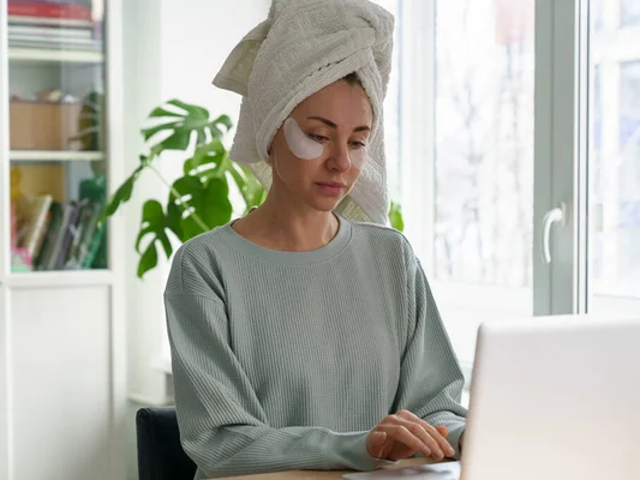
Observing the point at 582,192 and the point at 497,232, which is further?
the point at 497,232

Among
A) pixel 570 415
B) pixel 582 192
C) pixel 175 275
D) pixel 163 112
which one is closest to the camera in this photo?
pixel 570 415

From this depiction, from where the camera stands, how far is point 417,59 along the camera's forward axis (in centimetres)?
375

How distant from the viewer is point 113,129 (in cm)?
364

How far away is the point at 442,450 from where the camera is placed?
146 centimetres

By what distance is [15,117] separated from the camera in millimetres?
3560

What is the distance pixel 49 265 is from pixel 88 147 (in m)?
0.41

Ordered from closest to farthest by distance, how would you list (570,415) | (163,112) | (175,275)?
(570,415) → (175,275) → (163,112)

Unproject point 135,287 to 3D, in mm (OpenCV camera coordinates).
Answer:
(-644, 165, 3869)

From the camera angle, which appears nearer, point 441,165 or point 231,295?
point 231,295

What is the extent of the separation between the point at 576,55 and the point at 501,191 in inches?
30.1

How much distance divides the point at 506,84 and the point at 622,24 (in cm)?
76

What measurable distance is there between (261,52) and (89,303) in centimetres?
205

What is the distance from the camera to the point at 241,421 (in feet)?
5.18

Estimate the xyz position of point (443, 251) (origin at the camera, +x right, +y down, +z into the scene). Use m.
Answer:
(0.41, 0.04, 3.70)

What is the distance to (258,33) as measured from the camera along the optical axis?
71.9 inches

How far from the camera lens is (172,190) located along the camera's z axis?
3.35 m

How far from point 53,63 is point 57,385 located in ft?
3.47

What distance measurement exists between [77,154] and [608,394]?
272 cm

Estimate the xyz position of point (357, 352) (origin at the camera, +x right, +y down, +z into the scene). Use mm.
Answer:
(59, 178, 1762)

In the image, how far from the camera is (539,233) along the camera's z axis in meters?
2.82

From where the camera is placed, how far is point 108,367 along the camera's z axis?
3696 mm
